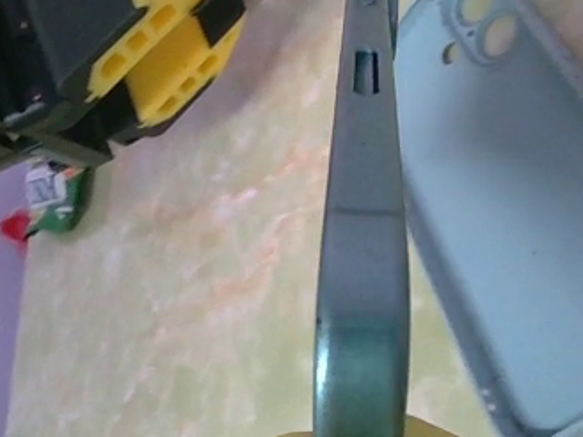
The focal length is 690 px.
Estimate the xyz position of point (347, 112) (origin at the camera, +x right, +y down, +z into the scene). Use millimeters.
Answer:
(7, -13, 82)

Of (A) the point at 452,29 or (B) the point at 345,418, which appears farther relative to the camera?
(A) the point at 452,29

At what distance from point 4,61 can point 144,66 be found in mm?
58

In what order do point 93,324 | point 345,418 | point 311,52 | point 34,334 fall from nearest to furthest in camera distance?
point 345,418
point 311,52
point 93,324
point 34,334

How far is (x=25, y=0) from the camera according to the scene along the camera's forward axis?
0.224 metres

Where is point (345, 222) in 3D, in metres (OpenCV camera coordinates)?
(0.005, 0.000, 0.066)

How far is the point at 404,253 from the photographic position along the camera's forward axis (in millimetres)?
63

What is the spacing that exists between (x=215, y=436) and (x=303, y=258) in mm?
99

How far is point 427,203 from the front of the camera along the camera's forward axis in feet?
0.754

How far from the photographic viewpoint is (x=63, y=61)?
220mm

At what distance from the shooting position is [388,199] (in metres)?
0.068

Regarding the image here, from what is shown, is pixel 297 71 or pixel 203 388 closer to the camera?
pixel 297 71

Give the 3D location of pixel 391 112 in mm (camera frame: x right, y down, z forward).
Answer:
(12, -12, 81)

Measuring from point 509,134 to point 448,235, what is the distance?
37mm

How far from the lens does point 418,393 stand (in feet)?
0.731

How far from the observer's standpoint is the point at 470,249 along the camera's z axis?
0.212 metres

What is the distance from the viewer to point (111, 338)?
17.65 inches

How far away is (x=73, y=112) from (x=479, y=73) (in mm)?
136

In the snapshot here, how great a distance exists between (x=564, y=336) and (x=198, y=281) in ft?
0.718

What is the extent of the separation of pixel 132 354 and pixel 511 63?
293 mm

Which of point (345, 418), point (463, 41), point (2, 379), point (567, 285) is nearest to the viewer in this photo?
point (345, 418)

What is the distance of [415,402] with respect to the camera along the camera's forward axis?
0.731 ft
